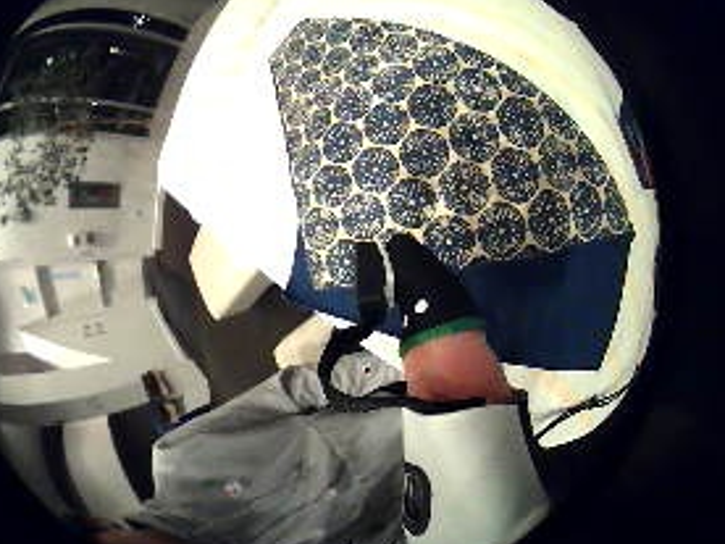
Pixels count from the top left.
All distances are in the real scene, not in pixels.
If I drew a straight line from pixel (295, 400) to pixel (487, 261), how long would it be? Round it. Spell it out. Answer: Thirty-nine centimetres.
Tell me how far into the scene pixel (295, 400) sits, measured from the camera. Round it. Spell it out. Answer: Thirty-four centimetres.
Is the distance from the camera to pixel (306, 277) smaller than the distance from the camera to pixel (487, 261)? Answer: No.
What's the depth of pixel (348, 293) in this frame? Round it. Spell it out. Answer: Nineteen centimetres.
What distance is pixel (334, 290) from the camera at? Round it. Spell it out. Answer: Twenty centimetres.
How far is pixel (306, 277) from pixel (277, 93)? Round it. Spell it out. Answer: Twenty-five centimetres.
